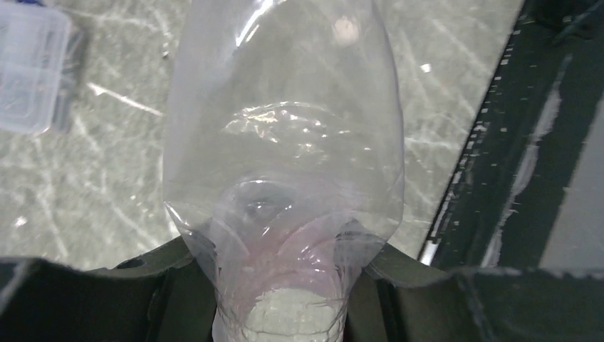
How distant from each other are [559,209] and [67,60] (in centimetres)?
57.0

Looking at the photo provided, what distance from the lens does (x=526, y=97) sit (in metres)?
0.344

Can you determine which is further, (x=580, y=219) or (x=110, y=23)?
(x=110, y=23)

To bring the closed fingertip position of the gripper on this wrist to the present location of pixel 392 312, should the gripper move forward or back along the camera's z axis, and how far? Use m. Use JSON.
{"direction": "back", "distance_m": 0.095}

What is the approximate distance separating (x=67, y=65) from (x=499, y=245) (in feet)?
1.706

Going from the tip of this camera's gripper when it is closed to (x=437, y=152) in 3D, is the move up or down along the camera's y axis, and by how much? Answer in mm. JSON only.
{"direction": "up", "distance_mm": 41}

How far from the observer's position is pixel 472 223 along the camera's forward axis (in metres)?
0.337

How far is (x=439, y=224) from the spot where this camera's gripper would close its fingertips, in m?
0.252

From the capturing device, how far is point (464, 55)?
35.2 centimetres

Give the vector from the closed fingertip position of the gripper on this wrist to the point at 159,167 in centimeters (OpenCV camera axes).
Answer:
(-15.8, -2.3, 20.5)

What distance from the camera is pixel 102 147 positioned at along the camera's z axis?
358mm

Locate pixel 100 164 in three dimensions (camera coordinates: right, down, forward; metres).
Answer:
(-0.235, -0.009, 0.357)

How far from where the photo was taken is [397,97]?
0.357 m

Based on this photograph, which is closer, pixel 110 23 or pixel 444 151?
pixel 444 151

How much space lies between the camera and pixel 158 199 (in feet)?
1.155

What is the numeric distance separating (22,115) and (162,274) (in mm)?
388

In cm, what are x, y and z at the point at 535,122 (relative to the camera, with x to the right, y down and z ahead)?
(26.3, -5.7, 34.1)

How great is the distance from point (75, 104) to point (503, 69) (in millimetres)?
501

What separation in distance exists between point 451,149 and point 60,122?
1.477 feet

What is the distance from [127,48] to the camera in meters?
0.365

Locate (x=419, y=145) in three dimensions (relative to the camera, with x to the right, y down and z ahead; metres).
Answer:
(0.134, -0.031, 0.347)

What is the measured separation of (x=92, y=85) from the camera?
363mm

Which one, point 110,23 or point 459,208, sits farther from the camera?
point 110,23

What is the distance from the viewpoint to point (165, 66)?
36.2cm

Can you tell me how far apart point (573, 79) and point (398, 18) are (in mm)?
207
